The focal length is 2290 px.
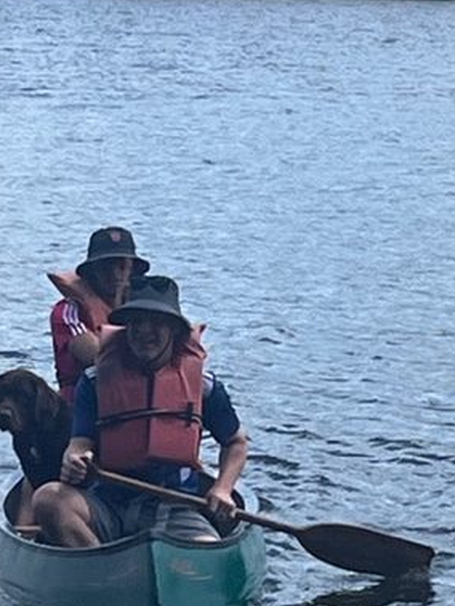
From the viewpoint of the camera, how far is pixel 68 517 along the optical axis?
31.4 ft

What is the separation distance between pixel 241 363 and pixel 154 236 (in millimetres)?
8244

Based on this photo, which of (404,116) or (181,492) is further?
(404,116)

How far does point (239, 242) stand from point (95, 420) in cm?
1582

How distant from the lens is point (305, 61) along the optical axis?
59558mm

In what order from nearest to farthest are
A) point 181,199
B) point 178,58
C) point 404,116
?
point 181,199 → point 404,116 → point 178,58

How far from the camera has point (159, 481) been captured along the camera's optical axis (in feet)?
31.7

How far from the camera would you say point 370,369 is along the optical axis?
17.5 m

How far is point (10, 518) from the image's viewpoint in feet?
34.7

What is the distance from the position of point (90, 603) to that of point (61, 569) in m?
0.21

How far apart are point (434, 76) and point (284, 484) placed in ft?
136

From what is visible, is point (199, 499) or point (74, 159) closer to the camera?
point (199, 499)

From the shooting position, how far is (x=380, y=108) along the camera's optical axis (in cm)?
4512

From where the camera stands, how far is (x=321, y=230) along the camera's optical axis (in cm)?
2662

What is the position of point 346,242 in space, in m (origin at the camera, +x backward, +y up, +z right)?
(-25.71, 0.67, 1.34)

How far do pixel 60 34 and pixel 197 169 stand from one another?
127 feet

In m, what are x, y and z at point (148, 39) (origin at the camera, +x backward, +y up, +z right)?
(-68.72, 7.88, -2.37)

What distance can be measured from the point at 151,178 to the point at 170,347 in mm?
22948

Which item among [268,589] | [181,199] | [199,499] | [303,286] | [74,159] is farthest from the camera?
[74,159]

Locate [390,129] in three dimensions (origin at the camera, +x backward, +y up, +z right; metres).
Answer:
(-40.63, 3.07, 2.87)

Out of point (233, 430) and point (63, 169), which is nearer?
point (233, 430)

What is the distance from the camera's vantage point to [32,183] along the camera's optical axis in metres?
31.7

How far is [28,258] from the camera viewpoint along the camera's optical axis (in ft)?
77.8
